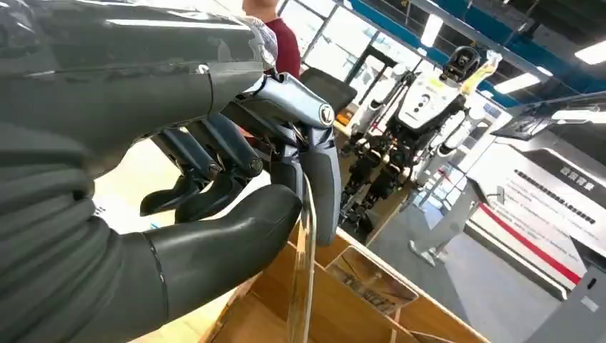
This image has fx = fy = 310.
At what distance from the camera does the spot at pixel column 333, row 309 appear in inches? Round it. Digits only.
8

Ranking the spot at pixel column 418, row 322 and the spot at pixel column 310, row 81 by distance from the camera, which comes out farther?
spot at pixel column 310, row 81

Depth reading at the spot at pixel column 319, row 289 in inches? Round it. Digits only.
8

